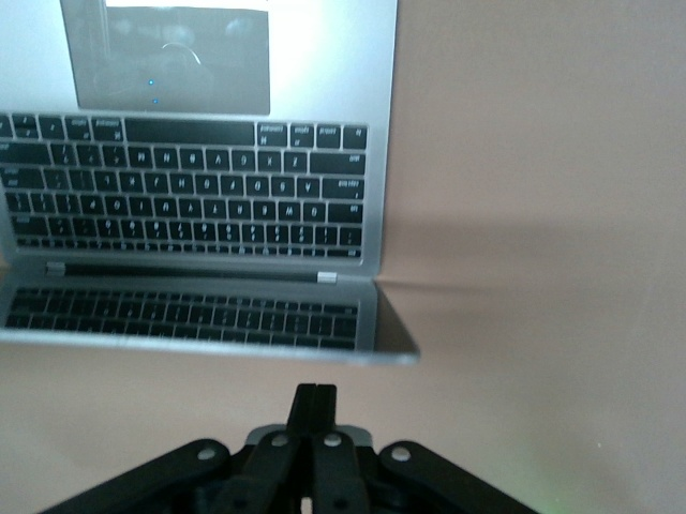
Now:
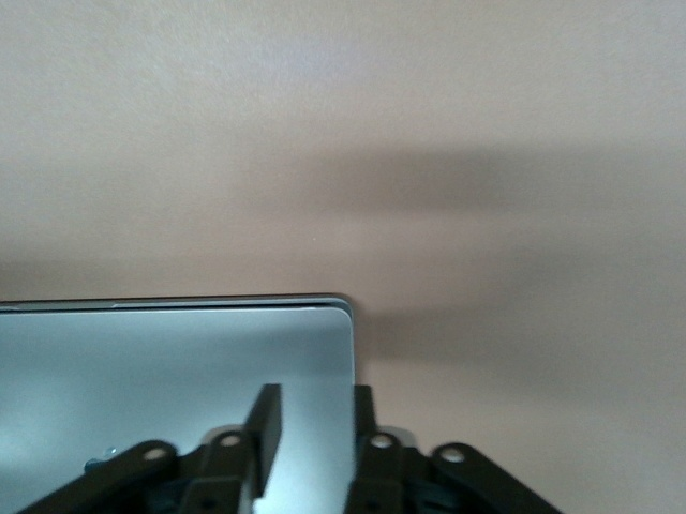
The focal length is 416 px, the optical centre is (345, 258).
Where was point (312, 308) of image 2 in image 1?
out of view
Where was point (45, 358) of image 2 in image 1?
[138, 22]
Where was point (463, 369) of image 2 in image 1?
[481, 68]
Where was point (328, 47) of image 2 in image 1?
out of view
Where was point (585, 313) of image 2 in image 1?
[584, 18]
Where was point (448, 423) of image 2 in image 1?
[465, 125]
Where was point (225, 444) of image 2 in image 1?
on the gripper
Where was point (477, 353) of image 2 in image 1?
[493, 53]
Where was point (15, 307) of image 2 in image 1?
out of view
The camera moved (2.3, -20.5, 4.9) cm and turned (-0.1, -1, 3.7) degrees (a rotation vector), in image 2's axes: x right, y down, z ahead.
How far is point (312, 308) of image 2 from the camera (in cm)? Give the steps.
In image 1: out of view, so can't triangulate
Estimated depth ≈ 21.8 cm
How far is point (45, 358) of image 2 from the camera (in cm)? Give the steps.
In image 1: (138, 22)
Lens distortion: small
With the camera's turn undone = (138, 22) rotated by (0.1, 1, -3.7) degrees = (132, 37)
Parallax in y = 37 - 358 = -321 px
Pixels from centre = 37 - 258 = -221 px
Depth = (focal length · move down - pixels from centre · move ahead) / parallax = (416 · (-20.5) - (-221) · 4.9) / (-321) = (-8528 - (-1082.9)) / (-321) = -7445.1 / (-321) = 23.2 cm
